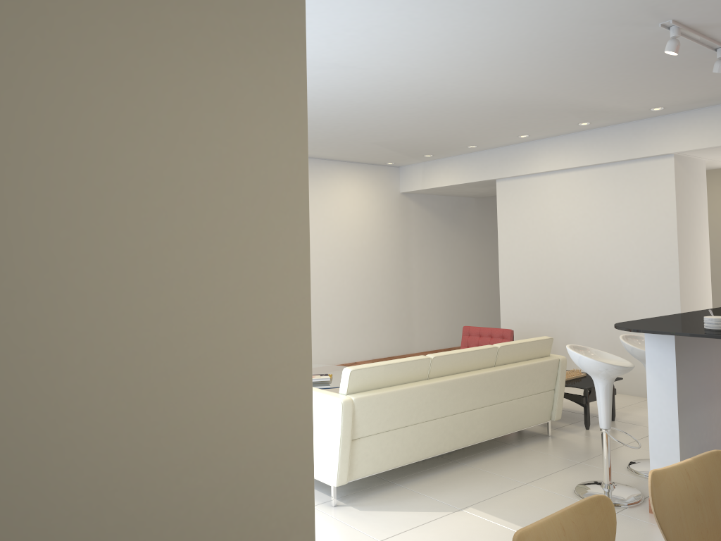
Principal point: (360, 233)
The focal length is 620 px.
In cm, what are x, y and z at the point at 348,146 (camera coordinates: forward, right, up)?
(845, -16, 118)

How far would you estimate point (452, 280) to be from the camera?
1102 centimetres

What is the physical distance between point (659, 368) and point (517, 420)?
66.1 inches

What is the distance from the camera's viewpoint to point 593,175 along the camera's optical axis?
7.70 metres

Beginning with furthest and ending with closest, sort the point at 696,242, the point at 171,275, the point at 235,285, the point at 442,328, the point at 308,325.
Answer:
the point at 442,328
the point at 696,242
the point at 308,325
the point at 235,285
the point at 171,275

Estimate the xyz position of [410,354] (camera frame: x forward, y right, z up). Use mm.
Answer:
(10284, 819, -1996)

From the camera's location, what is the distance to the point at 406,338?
10266 millimetres

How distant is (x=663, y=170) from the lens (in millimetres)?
7035

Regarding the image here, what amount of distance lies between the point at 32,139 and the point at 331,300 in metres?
7.85

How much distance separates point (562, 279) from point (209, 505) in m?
6.89

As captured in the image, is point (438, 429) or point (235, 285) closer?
point (235, 285)

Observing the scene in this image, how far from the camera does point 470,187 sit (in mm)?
9728

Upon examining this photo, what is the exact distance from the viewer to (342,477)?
13.6 ft

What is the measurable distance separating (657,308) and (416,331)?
4216mm

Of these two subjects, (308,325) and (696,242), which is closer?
(308,325)

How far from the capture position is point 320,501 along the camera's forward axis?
4281 mm

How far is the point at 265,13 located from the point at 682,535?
2.30 meters

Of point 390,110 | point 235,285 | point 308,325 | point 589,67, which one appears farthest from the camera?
point 390,110

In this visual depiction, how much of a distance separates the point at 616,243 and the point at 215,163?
6565 mm

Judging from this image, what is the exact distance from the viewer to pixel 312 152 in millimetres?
8821

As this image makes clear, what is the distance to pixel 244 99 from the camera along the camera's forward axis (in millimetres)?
2003

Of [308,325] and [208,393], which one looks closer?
[208,393]

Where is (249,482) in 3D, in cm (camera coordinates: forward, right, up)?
(195, -35, -78)
